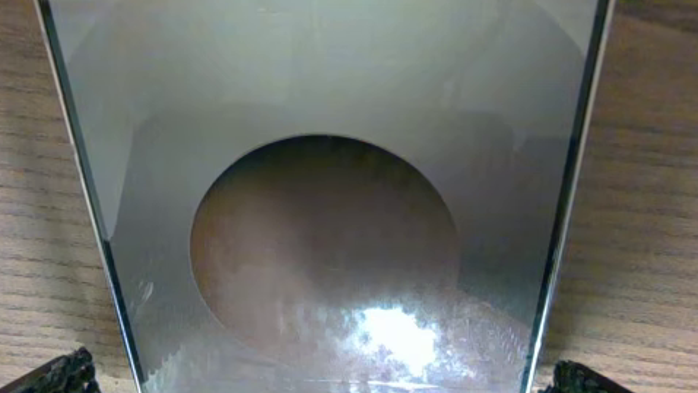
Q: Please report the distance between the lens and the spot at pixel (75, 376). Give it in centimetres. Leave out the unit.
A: 8.7
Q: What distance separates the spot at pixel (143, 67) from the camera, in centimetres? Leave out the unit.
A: 6.9
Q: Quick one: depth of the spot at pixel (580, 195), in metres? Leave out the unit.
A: 0.086
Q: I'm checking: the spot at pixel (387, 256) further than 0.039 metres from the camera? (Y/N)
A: Y
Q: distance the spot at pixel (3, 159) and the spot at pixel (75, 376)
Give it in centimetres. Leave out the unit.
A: 4.2
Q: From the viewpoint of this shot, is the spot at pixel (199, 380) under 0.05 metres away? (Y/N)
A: N
